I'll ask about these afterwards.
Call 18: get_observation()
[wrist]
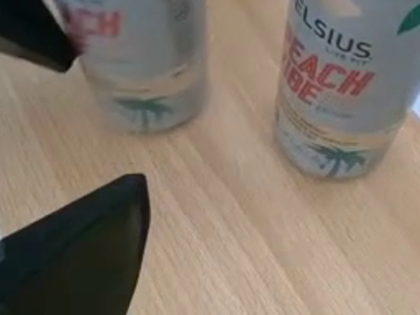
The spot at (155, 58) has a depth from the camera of 20.6cm.
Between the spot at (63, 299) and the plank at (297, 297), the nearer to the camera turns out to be the spot at (63, 299).
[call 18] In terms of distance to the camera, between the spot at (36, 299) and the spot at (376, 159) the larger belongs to the spot at (376, 159).
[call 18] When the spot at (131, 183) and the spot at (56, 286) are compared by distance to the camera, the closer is the spot at (56, 286).
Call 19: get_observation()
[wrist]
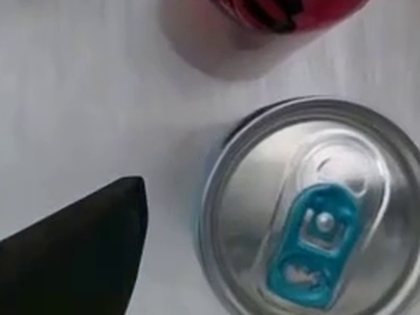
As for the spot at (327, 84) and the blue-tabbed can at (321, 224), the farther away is the spot at (327, 84).
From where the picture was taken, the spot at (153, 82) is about 24.8cm away.
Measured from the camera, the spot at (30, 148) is 24.5cm away.
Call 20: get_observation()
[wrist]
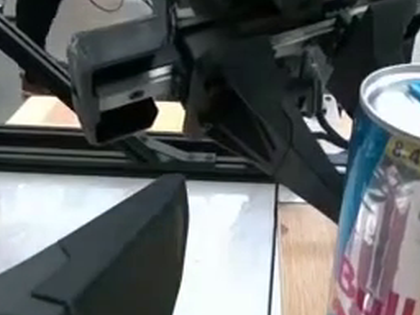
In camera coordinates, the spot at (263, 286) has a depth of 48.6cm.
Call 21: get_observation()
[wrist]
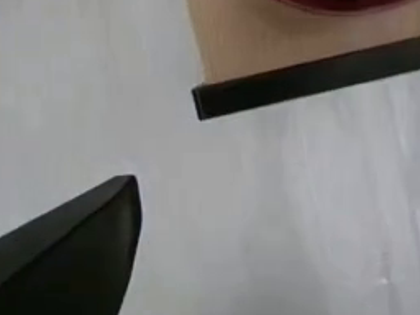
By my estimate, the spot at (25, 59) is 37.5cm from the camera.
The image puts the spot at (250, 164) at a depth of 37.4cm.
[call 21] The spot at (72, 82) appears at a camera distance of 37.5cm.
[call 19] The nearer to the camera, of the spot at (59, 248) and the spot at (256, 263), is the spot at (59, 248).
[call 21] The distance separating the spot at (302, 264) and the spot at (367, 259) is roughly 4.6cm.
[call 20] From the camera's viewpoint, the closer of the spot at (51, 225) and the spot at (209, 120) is the spot at (209, 120).
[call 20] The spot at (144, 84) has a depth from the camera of 19.6cm.
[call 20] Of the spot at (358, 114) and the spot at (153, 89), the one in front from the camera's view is the spot at (358, 114).
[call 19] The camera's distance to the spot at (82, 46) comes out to 24.6cm.
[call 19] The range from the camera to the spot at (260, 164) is 11.8cm.
